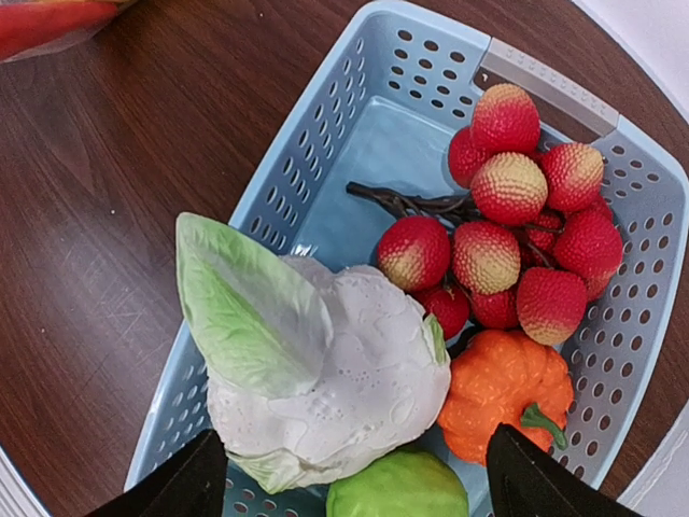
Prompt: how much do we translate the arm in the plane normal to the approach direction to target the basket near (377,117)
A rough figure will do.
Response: right by 2 cm / up by 8 cm

